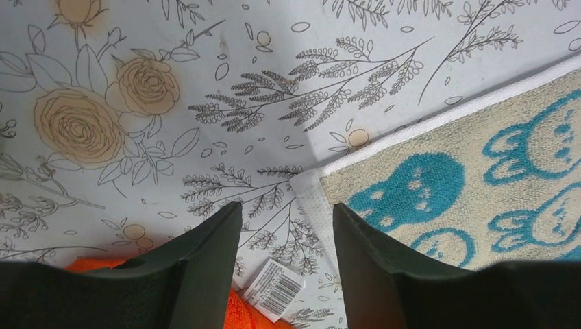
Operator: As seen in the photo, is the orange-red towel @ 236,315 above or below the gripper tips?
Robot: In the photo, the orange-red towel @ 236,315 is below the gripper tips.
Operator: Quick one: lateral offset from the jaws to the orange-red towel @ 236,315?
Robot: 3.3 centimeters left or so.
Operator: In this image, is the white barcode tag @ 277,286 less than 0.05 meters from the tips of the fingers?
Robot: No.
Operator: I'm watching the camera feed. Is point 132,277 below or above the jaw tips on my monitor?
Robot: Point 132,277 appears below the jaw tips in the image.
